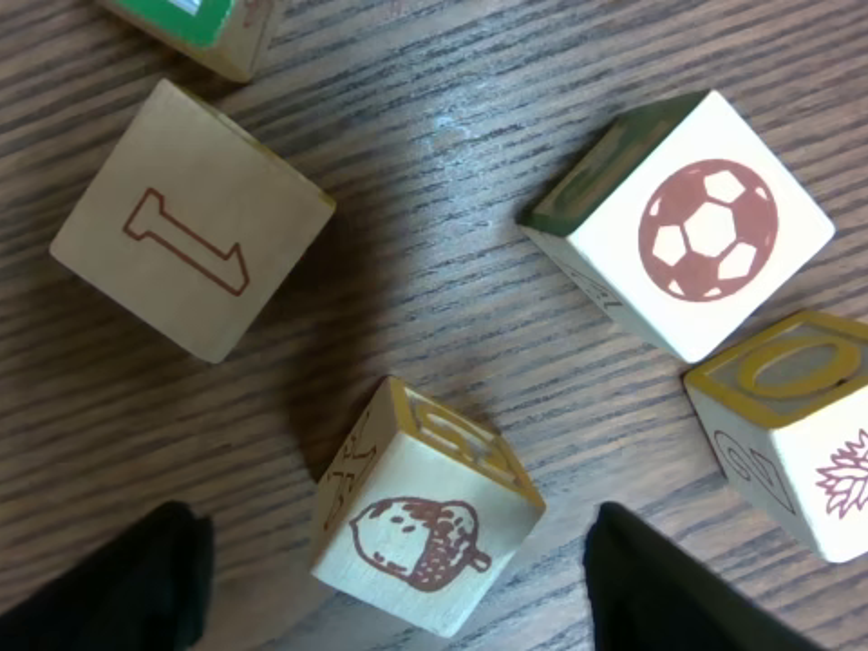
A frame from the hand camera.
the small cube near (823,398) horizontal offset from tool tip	Right 7.6 cm.
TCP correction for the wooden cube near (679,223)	Right 4.6 cm, then up 4.8 cm.
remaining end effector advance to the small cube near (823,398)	1.3 cm.
